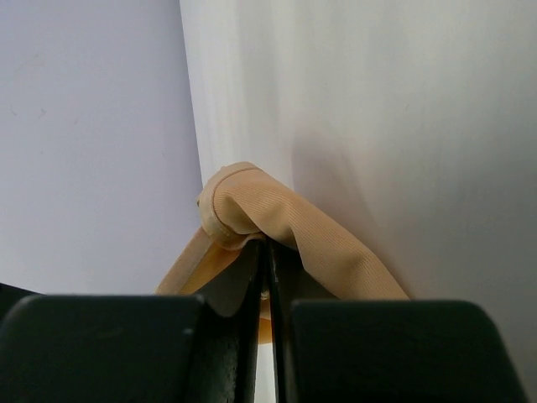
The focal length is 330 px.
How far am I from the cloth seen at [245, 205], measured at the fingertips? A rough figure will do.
Something like 3 centimeters.
